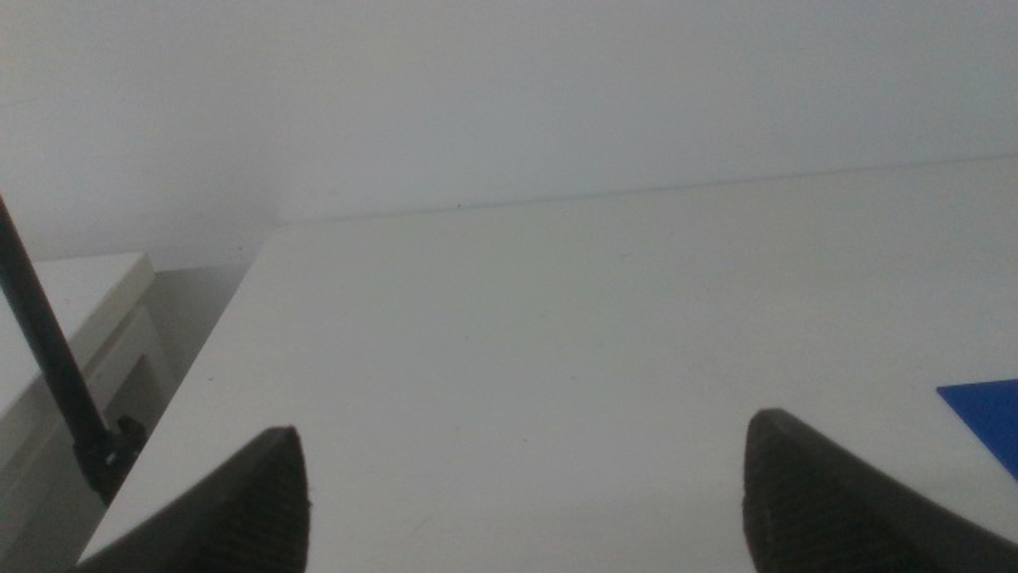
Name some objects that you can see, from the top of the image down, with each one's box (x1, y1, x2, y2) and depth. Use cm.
1. black metal pole: [0, 197, 108, 446]; 40.9 cm
2. white cabinet: [0, 253, 177, 570]; 57.3 cm

